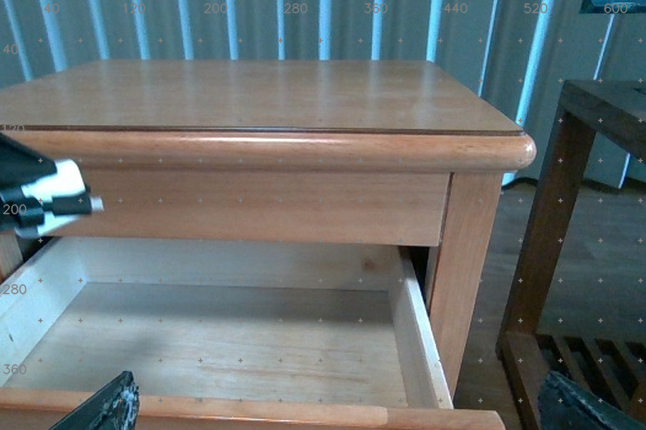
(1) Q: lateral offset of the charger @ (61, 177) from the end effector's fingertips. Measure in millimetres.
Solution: About 124 mm left.
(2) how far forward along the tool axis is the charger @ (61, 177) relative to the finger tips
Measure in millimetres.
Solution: 162 mm or so.
